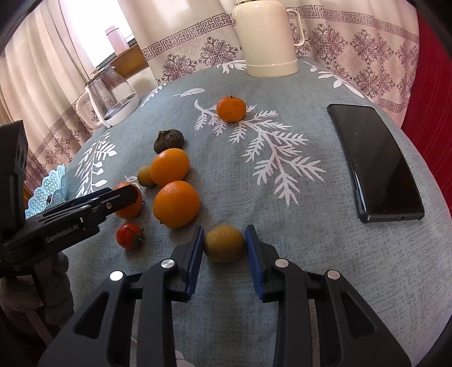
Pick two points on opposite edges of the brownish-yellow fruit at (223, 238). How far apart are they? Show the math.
True size ≈ 2.6 cm
Edges: (223, 224), (225, 263)
Size in the image = √((225 − 223)² + (263 − 224)²) = 39 px
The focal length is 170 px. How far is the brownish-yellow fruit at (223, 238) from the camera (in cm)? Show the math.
Depth = focal length × true size ÷ size in the image = 170 × 2.6 ÷ 39 = 11.3 cm
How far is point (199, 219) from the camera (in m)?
0.147
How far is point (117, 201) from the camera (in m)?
0.135
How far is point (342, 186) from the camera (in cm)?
12.3
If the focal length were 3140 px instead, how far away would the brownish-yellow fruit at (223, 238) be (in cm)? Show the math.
Depth = focal length × true size ÷ size in the image = 3140 × 2.6 ÷ 39 = 209.3 cm
